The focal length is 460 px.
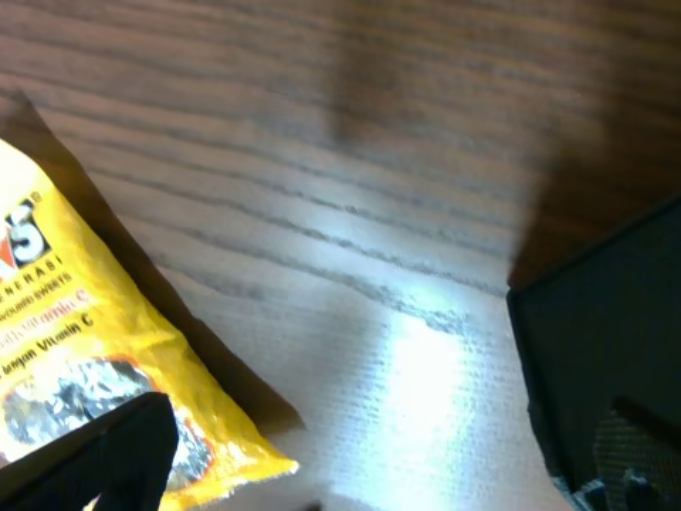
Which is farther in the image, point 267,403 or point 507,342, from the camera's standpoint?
point 267,403

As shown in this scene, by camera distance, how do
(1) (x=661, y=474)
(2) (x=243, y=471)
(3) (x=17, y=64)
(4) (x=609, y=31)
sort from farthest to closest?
1. (2) (x=243, y=471)
2. (3) (x=17, y=64)
3. (4) (x=609, y=31)
4. (1) (x=661, y=474)

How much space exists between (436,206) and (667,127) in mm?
73

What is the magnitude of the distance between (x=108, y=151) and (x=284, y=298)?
0.082 meters

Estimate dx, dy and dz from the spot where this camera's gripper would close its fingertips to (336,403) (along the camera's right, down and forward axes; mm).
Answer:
(-9, 30, 105)

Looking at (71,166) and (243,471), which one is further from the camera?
(243,471)

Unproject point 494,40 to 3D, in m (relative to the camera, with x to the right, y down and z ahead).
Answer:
(0.045, -0.062, 0.130)

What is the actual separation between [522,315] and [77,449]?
0.131m

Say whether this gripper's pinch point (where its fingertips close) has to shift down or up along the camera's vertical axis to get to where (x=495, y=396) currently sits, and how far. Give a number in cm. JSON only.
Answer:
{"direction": "down", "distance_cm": 2.4}

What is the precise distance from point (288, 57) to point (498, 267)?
0.322 feet

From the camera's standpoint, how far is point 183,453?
19.4 centimetres

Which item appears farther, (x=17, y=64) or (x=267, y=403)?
(x=267, y=403)

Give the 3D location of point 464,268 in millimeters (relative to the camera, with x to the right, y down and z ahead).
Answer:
(45, 5, 162)

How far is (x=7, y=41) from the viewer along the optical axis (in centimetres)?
16.0

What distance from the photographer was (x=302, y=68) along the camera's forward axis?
5.68 inches

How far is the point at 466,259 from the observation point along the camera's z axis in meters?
0.160

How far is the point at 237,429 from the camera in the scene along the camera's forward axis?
0.626ft

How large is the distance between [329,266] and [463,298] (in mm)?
51

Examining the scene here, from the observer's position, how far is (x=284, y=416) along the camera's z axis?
210mm

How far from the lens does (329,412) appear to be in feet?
0.668

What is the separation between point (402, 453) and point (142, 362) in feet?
0.382

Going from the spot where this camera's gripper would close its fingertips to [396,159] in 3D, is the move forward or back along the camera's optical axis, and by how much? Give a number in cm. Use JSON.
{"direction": "forward", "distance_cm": 5.5}

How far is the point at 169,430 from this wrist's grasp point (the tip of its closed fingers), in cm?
4.6

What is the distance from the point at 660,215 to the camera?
0.133 m

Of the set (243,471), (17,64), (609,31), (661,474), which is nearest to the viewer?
(661,474)

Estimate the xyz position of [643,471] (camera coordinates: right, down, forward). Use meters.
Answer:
(0.051, 0.037, 0.073)

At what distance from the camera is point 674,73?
12.3cm
